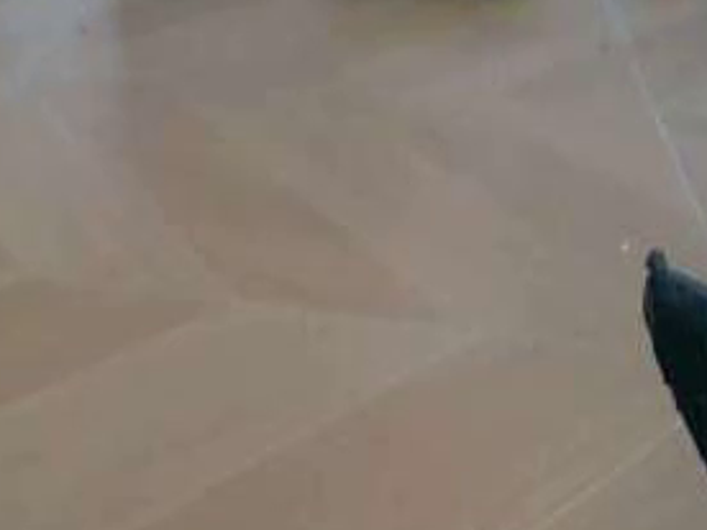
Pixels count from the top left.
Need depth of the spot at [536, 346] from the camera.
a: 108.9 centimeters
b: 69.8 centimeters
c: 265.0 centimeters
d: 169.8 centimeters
b: 69.8 centimeters
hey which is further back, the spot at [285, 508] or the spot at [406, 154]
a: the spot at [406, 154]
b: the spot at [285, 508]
a: the spot at [406, 154]
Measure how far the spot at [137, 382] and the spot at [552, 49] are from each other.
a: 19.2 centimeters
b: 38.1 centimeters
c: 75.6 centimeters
c: 75.6 centimeters
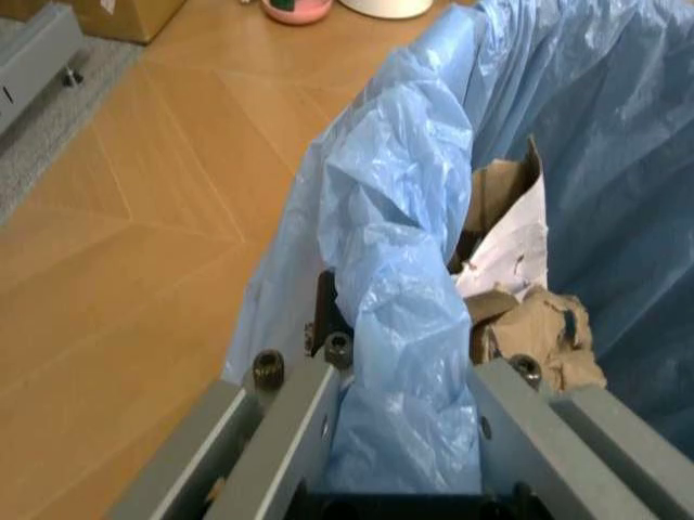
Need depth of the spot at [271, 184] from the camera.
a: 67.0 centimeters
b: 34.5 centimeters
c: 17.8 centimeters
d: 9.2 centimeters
a: 67.0 centimeters
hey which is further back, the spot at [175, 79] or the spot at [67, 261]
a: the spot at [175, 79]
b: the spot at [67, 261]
a: the spot at [175, 79]
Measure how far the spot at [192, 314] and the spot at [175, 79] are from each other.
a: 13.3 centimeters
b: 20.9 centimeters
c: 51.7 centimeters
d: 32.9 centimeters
c: 51.7 centimeters
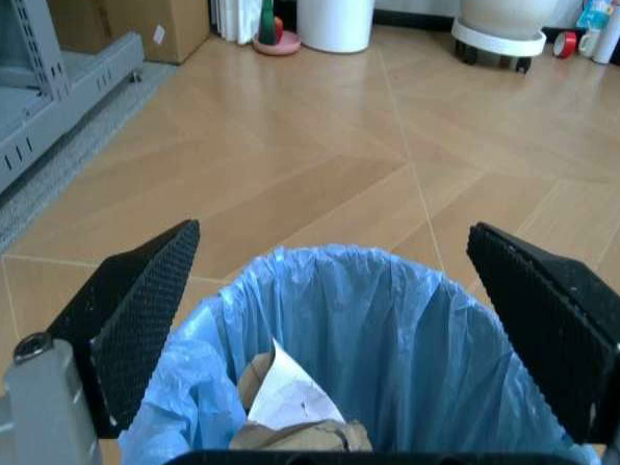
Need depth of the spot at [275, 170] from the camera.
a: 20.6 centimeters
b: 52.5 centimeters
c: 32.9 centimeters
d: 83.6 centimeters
d: 83.6 centimeters
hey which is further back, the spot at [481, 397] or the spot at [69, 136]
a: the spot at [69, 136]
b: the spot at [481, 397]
a: the spot at [69, 136]
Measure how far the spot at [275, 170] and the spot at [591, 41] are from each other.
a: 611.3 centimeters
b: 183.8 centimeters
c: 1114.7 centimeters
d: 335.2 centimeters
b: 183.8 centimeters
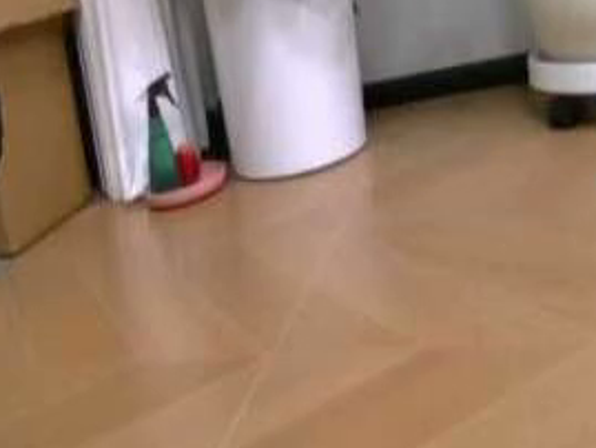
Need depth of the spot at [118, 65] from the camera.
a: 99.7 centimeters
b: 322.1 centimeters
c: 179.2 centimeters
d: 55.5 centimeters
c: 179.2 centimeters
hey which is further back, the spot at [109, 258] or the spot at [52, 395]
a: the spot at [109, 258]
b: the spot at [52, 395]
a: the spot at [109, 258]
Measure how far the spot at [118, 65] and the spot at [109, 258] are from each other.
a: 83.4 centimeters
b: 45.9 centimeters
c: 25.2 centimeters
b: 45.9 centimeters
